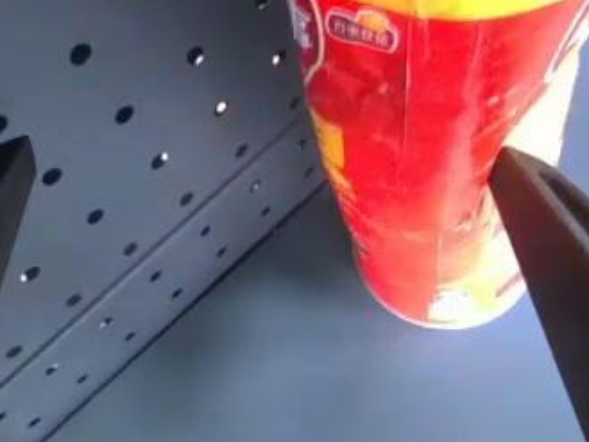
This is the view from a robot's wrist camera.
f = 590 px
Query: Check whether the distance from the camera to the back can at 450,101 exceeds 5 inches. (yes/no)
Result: No
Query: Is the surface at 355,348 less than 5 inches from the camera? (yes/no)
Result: No
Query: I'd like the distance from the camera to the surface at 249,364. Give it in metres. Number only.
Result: 0.234
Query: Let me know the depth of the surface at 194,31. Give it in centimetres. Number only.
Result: 14.6
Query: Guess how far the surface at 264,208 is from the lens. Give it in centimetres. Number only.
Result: 23.5
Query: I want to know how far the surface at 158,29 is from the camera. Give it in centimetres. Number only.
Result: 13.7
